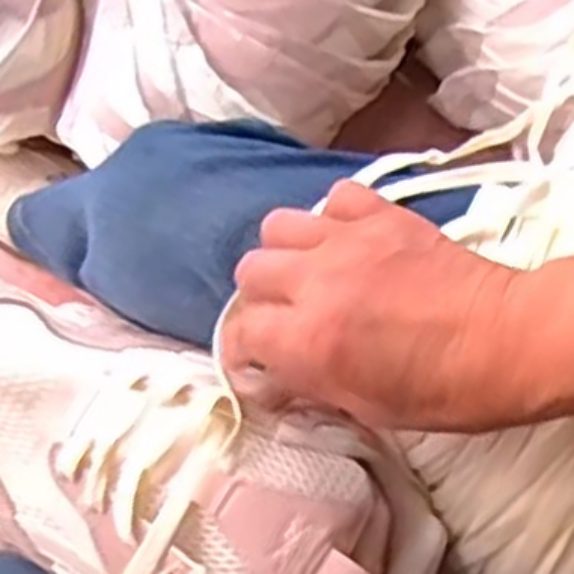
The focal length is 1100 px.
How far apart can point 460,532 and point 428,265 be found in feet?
0.435

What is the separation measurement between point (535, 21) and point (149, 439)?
50.1 centimetres

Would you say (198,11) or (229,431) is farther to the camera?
(198,11)

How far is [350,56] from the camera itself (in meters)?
0.823

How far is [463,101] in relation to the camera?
0.888 metres

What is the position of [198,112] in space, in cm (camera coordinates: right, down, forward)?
(-6.3, -12.5, 79.9)

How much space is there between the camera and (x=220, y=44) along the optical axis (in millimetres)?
797

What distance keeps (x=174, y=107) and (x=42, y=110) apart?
4.45 inches

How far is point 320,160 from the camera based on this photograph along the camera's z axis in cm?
46.4

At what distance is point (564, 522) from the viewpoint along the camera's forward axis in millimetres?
407

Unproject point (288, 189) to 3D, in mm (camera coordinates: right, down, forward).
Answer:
(1, -40, 450)

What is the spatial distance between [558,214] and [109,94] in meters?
0.454

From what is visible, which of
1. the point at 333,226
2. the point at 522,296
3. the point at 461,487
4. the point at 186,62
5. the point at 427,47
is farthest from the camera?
the point at 427,47

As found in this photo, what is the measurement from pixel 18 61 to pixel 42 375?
461 mm

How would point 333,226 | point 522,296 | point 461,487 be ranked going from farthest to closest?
point 461,487 → point 333,226 → point 522,296

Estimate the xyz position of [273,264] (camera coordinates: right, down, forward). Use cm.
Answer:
(-0.4, -0.8, 39.0)

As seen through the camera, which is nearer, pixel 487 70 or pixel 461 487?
pixel 461 487

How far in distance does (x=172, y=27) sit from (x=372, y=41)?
0.147 meters

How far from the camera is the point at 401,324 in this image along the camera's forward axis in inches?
14.14

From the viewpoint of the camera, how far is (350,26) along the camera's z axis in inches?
31.94

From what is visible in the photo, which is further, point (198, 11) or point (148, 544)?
point (198, 11)

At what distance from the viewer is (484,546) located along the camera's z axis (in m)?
0.433

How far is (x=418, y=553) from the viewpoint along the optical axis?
1.454 feet
